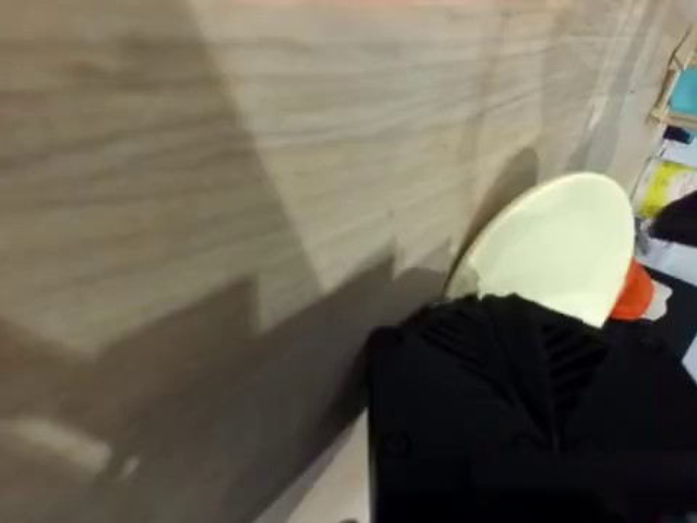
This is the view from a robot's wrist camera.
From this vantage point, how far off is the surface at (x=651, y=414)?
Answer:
5.1 in
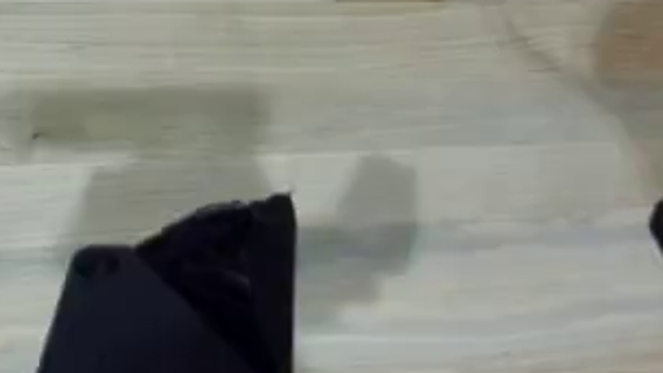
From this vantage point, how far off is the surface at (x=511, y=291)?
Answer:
20.5 in
